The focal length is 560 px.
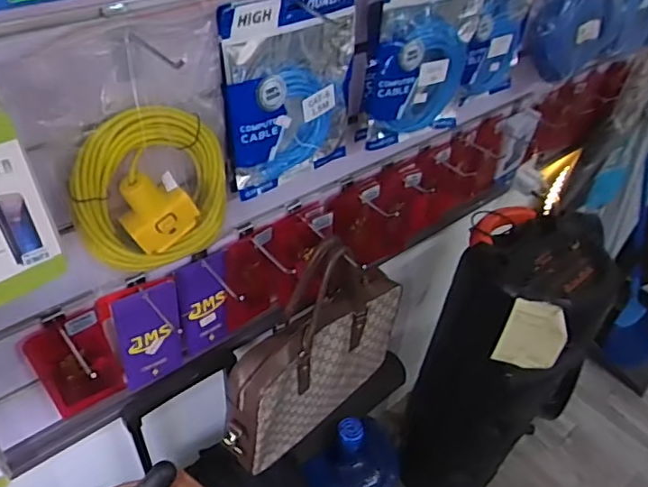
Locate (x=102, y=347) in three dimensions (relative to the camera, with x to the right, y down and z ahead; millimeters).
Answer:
(-274, 129, 678)

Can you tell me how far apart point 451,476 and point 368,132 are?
99.4cm

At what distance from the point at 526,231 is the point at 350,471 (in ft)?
2.121

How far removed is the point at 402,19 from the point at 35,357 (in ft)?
1.933

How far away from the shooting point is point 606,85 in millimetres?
1165

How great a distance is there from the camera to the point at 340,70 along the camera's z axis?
67.4 cm

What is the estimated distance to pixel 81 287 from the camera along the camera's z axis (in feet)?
1.993

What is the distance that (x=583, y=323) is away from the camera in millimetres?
1130

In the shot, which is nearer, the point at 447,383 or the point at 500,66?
the point at 500,66

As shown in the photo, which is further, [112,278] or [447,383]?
[447,383]

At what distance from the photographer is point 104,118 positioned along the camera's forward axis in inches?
20.44

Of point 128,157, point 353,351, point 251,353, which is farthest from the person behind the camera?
point 353,351

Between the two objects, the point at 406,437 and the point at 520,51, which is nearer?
the point at 520,51

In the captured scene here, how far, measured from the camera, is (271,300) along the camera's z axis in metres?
0.870

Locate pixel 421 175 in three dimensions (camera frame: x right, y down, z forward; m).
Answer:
(0.157, -0.109, 0.905)

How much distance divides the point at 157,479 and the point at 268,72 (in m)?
0.439

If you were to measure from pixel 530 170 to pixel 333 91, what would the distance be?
0.784m

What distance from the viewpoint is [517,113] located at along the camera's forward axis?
3.436ft

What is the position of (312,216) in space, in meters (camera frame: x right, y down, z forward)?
(-0.017, -0.038, 0.812)

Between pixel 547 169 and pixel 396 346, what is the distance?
0.591 m

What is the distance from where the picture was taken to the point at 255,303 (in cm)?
83.4

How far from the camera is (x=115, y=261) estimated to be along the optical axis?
0.595m

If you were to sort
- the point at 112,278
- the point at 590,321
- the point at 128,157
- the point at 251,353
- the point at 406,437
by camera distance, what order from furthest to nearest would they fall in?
the point at 406,437 > the point at 590,321 > the point at 251,353 > the point at 112,278 > the point at 128,157
